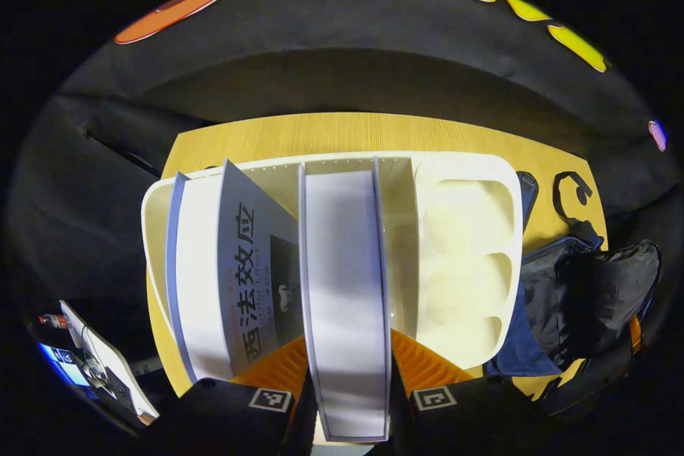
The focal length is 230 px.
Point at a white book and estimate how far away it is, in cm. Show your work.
Position in the image: (342, 240)
Endpoints: (303, 305), (386, 299)
Apparent span = sqrt((386 - 303)^2 + (305 - 299)^2) = 83 px
Real span: about 3.8 cm
Depth = focal length * real span / apparent span = 230 * 3.8 / 83 = 10.5 cm
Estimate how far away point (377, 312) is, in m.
0.097
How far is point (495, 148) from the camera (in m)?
0.354
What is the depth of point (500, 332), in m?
0.165
